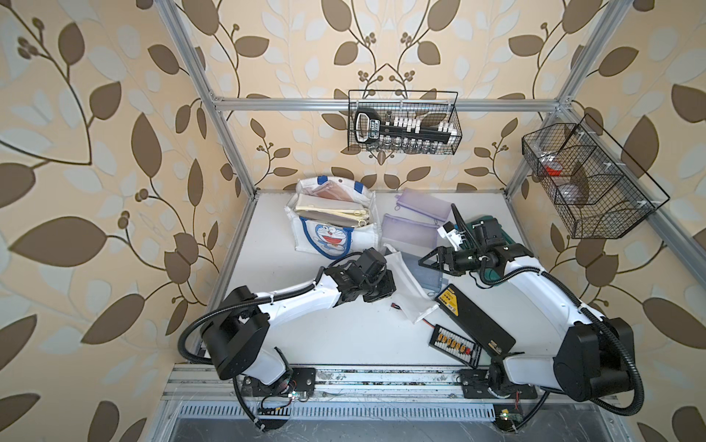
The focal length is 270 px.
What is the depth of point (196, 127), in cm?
89.8
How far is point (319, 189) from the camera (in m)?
0.98
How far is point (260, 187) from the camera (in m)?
1.27
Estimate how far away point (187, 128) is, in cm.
84.0
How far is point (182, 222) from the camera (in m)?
0.81
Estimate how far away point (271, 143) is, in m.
1.08
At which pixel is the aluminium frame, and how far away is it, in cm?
(327, 384), 76.2 cm
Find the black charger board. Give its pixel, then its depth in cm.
(467, 351), 79.4 cm
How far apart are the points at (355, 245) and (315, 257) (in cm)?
15.0
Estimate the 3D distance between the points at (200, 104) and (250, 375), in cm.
85.2
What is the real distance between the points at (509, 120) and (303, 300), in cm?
96.8
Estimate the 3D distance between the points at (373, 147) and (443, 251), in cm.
40.8
